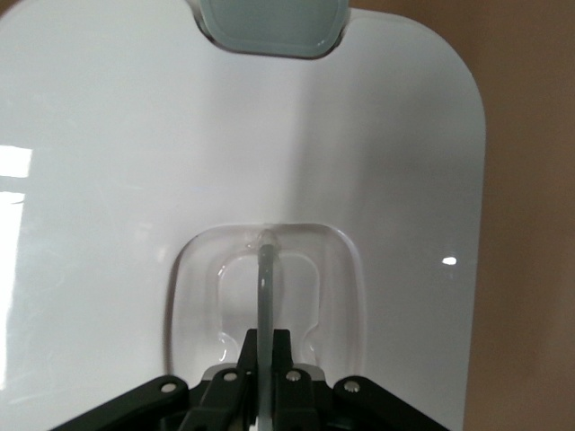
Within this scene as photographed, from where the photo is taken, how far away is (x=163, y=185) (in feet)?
0.630

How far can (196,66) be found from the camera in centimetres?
18.7

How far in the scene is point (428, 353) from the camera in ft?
0.769

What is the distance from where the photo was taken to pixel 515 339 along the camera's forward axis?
38.9 cm

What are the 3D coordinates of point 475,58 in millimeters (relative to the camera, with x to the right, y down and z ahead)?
(189, -164, 352)

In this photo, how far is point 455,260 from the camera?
23.5 centimetres

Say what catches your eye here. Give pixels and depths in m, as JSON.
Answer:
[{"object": "handle", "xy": [267, 278], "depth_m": 0.169}]

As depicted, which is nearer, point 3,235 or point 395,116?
point 3,235

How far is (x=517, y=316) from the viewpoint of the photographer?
386 mm

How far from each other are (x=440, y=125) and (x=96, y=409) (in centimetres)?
22.9

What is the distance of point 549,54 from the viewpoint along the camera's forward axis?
0.360 meters

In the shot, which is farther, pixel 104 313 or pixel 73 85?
pixel 104 313

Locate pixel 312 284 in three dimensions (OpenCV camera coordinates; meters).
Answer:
(0.014, 0.040, 0.217)

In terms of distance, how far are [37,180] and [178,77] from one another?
87 mm

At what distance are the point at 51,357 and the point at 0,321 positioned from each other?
30mm

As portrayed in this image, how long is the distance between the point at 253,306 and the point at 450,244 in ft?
0.450

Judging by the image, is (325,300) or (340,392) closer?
(340,392)

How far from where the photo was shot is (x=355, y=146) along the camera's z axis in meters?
0.217
